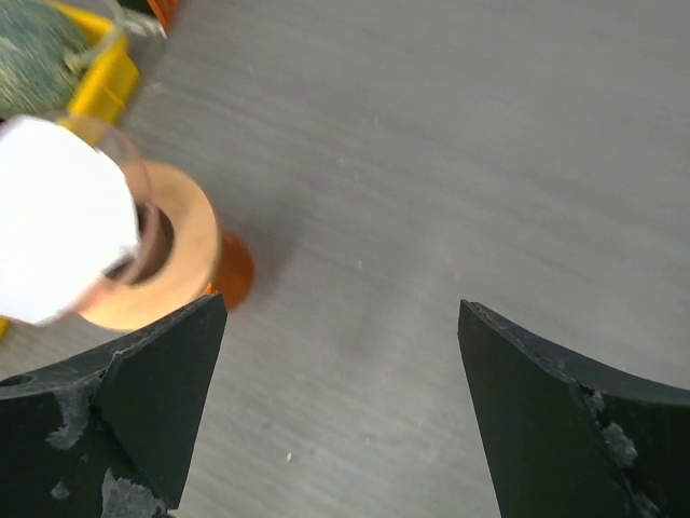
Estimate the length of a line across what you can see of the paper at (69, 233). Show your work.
Physical size ≈ 9.2 cm
Edges: (69, 131), (69, 308)
Size in the image = 308 - 131 = 177 px
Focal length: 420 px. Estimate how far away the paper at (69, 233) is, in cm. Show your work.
Depth = focal length · physical size / size in the image = 420 · 9.2 / 177 = 21.8 cm
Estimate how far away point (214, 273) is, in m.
0.287
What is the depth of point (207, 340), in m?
0.135
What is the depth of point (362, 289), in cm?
41.3
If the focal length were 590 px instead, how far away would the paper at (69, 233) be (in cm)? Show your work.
Depth = focal length · physical size / size in the image = 590 · 9.2 / 177 = 30.7 cm
